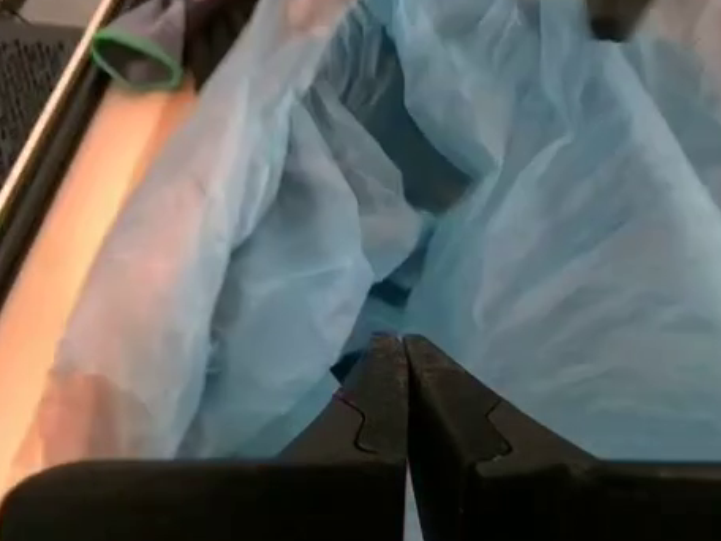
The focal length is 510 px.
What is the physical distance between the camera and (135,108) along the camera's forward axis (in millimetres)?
436

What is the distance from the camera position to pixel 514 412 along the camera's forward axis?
71mm

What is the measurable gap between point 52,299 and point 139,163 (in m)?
0.12

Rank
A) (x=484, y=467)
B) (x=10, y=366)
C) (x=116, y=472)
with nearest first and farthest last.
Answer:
(x=116, y=472) → (x=484, y=467) → (x=10, y=366)

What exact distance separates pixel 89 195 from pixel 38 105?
14.63 inches

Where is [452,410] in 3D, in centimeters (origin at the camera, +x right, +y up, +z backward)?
(1.3, -2.0, -7.2)

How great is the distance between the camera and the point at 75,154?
0.41m

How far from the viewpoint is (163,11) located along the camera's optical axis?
0.43 m

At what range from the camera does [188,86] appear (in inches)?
17.61

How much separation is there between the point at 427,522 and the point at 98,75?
474 millimetres

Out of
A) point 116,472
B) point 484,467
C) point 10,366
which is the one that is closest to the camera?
point 116,472

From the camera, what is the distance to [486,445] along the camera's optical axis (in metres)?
0.06

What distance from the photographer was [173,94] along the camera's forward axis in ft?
1.46

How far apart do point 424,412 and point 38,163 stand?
0.42 m

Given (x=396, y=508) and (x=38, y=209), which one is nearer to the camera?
(x=396, y=508)

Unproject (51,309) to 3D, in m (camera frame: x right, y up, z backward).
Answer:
(-0.221, -0.028, -0.363)

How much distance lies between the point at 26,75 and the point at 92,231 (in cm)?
45.1

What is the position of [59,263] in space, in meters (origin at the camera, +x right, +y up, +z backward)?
(-0.223, 0.005, -0.377)

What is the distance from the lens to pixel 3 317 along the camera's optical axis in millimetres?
360

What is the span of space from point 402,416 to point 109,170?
0.41 meters

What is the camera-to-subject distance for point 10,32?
2.347ft

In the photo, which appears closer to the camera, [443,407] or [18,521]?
[18,521]
